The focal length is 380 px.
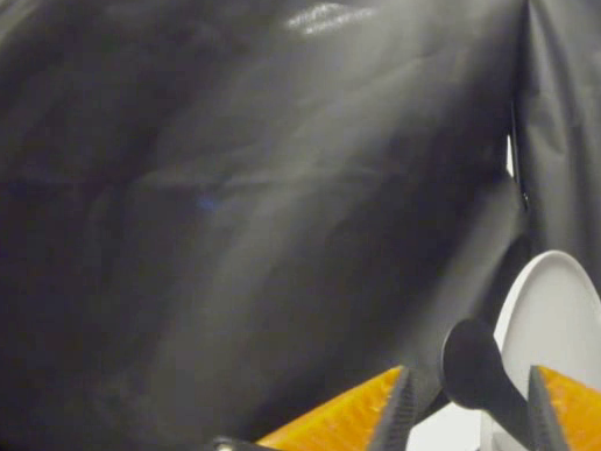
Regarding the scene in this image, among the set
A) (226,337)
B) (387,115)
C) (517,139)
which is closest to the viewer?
(226,337)

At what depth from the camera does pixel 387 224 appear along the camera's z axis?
40.6cm

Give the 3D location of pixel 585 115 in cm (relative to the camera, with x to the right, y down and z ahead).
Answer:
(45.0, -21.3, 45.9)

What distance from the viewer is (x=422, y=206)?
0.425m

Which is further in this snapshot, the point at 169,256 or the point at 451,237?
the point at 451,237

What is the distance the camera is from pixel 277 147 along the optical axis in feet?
1.290

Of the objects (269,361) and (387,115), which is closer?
(269,361)

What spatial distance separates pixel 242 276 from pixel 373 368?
0.170 m

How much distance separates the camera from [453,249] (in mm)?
430

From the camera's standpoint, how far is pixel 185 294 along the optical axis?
0.349 metres

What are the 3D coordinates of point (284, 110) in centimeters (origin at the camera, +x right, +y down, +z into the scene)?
(-2.6, -14.0, 40.1)

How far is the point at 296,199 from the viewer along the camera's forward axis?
38.5 cm

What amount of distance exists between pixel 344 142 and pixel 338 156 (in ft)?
0.068

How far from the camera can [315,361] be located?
359 millimetres

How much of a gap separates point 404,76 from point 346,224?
235 mm

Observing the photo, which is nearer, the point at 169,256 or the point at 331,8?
the point at 169,256

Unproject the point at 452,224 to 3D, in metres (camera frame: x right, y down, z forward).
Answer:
(0.187, -0.001, 0.437)

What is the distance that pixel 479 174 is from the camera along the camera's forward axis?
0.470 metres

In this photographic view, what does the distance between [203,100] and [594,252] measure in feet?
1.927

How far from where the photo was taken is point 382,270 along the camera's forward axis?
1.298 ft

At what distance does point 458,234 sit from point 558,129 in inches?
11.31

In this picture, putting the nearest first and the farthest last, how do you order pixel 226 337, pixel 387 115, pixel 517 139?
pixel 226 337, pixel 387 115, pixel 517 139

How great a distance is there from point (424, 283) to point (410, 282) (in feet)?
0.063
